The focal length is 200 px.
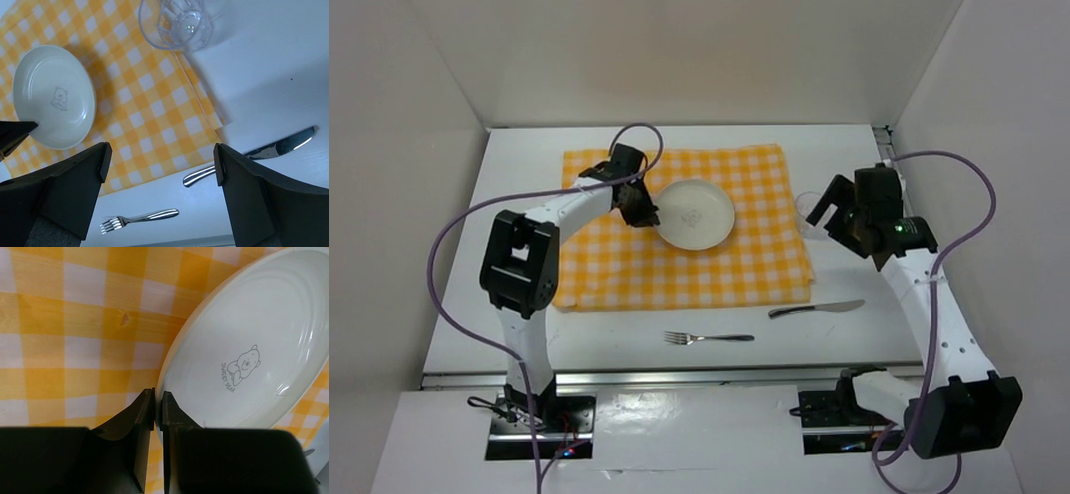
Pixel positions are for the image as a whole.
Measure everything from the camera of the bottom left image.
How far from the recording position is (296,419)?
0.335 m

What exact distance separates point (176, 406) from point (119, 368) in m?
0.078

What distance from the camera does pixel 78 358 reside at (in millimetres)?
154

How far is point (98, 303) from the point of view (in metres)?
0.141

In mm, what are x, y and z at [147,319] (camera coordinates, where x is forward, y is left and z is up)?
(159, 14, 42)

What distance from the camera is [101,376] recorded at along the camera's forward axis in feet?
0.550

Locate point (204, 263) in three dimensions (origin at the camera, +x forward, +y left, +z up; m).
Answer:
(0.155, -0.031, 0.084)

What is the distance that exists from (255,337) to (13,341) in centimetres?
18.1

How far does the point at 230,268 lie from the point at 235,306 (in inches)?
1.74

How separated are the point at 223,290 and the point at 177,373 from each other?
0.212ft

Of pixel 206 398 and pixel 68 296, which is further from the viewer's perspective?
pixel 206 398

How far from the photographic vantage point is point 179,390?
16.4 cm

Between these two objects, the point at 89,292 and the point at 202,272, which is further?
the point at 202,272

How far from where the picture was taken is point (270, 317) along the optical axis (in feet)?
0.543

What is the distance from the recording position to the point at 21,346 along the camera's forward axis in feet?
0.442

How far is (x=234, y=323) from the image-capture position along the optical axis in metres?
0.152

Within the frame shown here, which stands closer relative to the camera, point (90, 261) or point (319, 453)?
point (90, 261)
